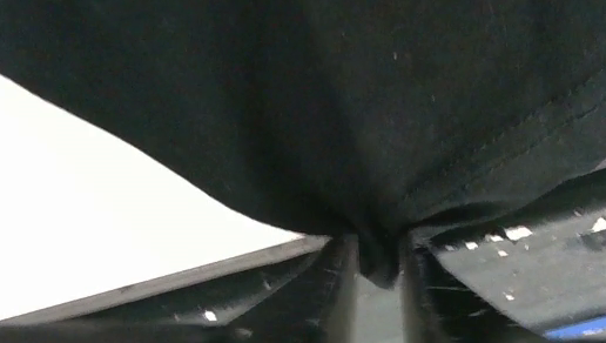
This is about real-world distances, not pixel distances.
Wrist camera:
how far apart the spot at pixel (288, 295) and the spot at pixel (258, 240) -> It comes to 0.052 meters.
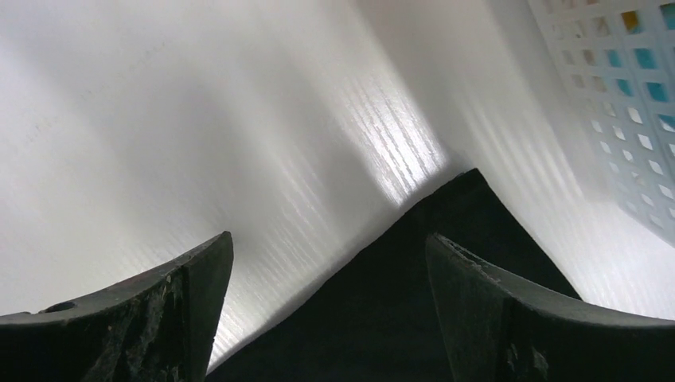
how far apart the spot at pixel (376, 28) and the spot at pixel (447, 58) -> It comes to 0.033 meters.
